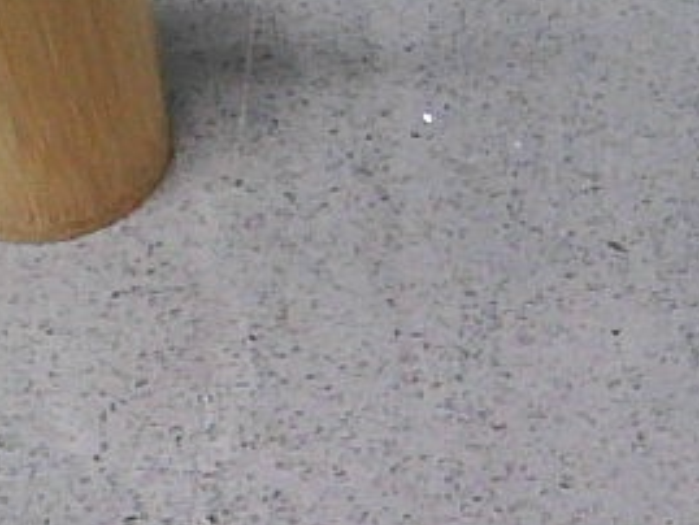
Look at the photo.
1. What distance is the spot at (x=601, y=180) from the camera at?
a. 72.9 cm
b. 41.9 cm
b
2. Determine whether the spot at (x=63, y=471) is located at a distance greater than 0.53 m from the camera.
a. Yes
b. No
b
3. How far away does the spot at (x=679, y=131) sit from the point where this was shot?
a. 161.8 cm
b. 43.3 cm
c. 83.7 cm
b
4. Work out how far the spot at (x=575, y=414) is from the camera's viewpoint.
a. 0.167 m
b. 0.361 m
b
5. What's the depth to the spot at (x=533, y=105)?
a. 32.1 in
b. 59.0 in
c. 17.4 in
c
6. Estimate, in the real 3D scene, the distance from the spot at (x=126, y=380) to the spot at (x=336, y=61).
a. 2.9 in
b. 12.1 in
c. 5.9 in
c
